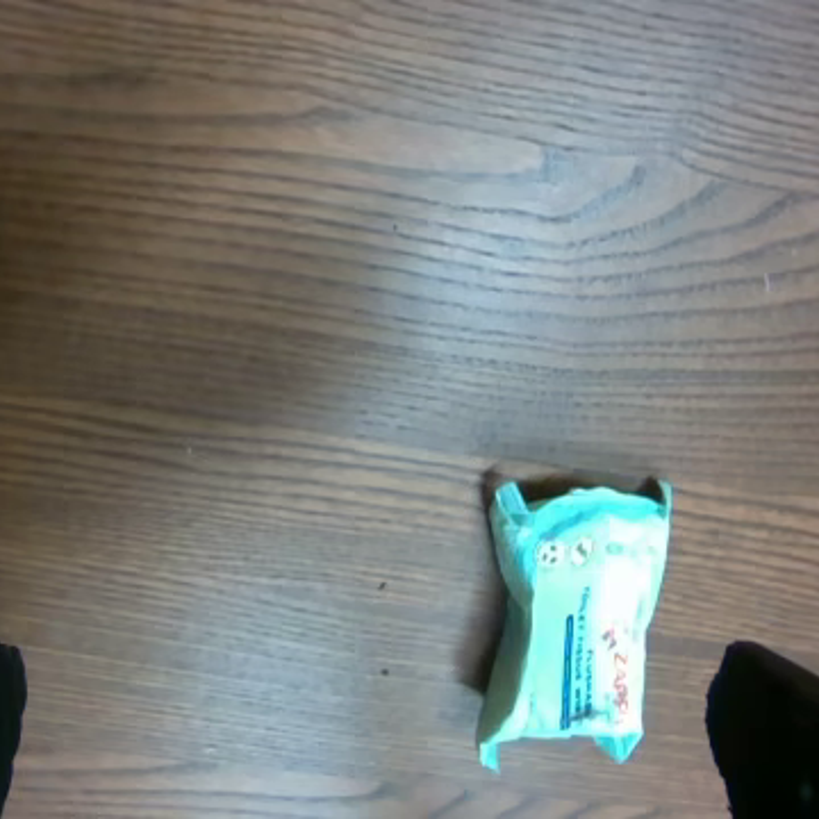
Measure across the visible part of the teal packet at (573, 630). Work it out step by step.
True size ≈ 10.1 cm
Endpoints: (568, 735), (581, 489)
Size in the image = √((581 - 568)² + (735 - 489)²) = 246 px
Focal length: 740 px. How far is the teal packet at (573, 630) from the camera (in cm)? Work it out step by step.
Distance = focal length × true size / size in the image = 740 × 10.1 / 246 = 30.4 cm
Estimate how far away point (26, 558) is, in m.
0.30
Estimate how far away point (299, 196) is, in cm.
27.2
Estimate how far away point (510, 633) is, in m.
0.31
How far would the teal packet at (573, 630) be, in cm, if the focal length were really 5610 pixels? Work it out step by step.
Distance = focal length × true size / size in the image = 5610 × 10.1 / 246 = 230.3 cm
